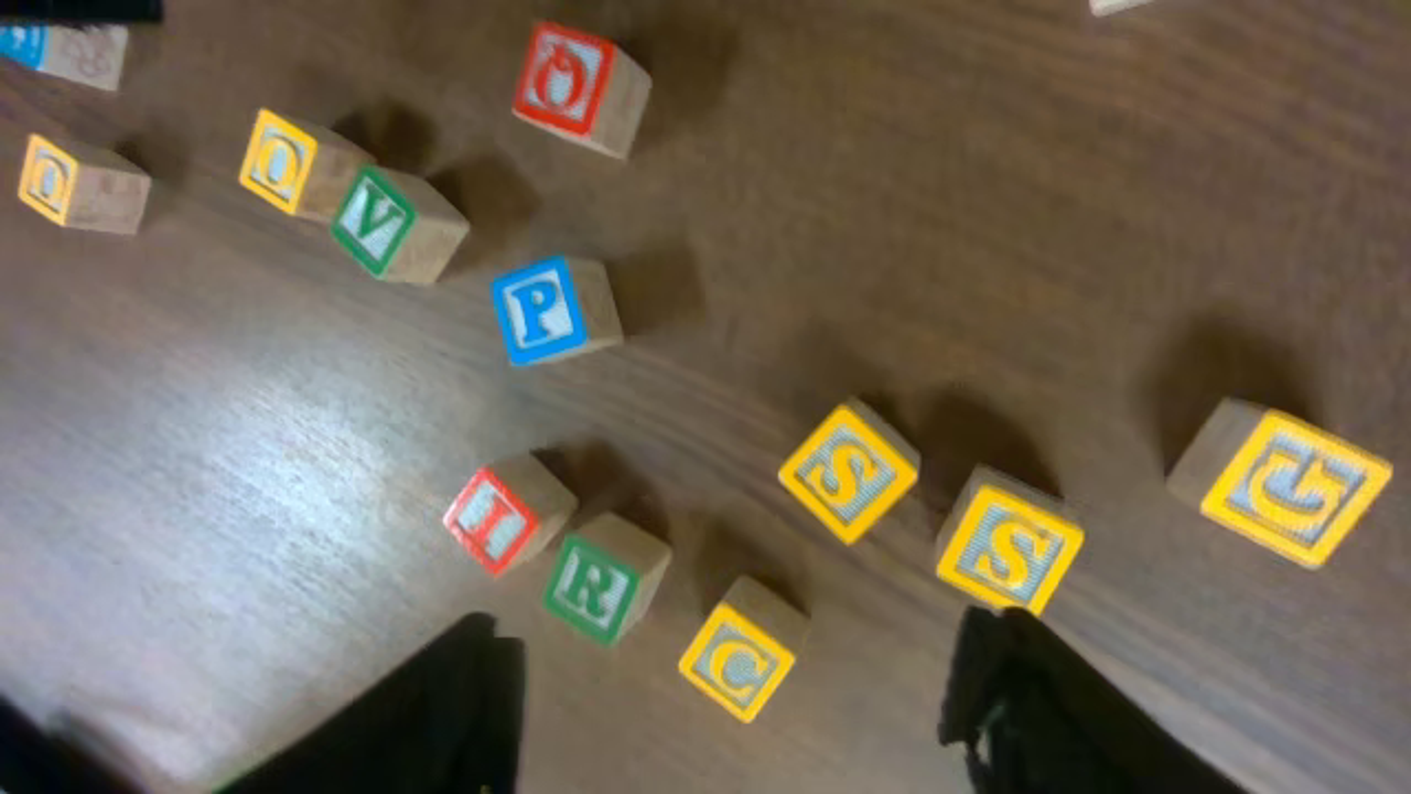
> Using column numbers that increase to the right, is the column of the red-faced block at (508, 517) the bigger number compared with the yellow cube at (737, 660)?
no
> Pushing the red-faced block at (508, 517) away from the yellow cube at (737, 660): right or left, camera view?
left
